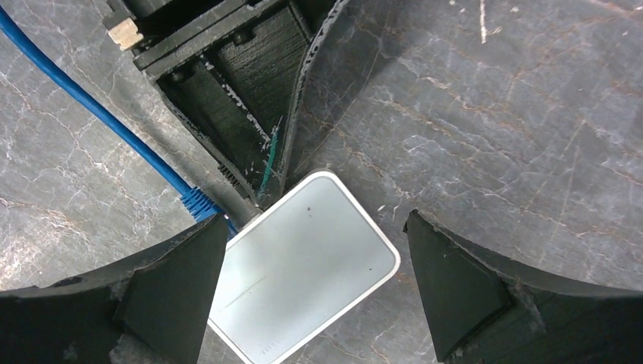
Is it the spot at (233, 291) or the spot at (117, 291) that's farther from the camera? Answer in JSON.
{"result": "spot at (233, 291)"}
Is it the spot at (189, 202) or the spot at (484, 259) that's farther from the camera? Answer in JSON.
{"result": "spot at (189, 202)"}
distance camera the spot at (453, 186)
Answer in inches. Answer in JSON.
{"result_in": 7.5}
